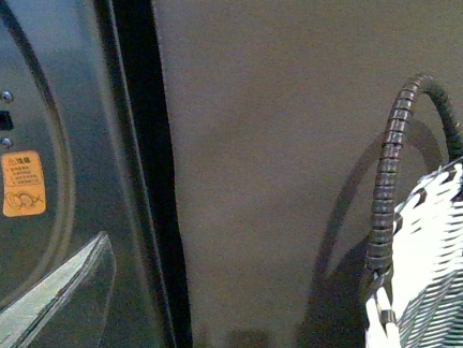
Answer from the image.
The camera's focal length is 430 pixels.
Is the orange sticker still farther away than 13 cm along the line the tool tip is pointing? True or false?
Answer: True
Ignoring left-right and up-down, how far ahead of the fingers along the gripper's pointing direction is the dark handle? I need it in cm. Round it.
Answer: Estimated 14 cm.
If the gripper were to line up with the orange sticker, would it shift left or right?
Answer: For the orange sticker, it's left.
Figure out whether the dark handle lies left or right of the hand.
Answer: Right for the dark handle.
